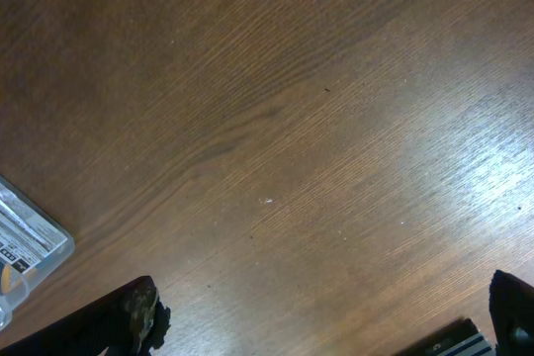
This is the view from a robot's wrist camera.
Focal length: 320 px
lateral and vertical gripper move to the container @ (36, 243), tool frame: left 24.3 cm, down 9.8 cm
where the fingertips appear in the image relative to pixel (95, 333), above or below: above
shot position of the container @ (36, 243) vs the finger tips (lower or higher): higher
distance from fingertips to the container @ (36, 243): 30.5 cm
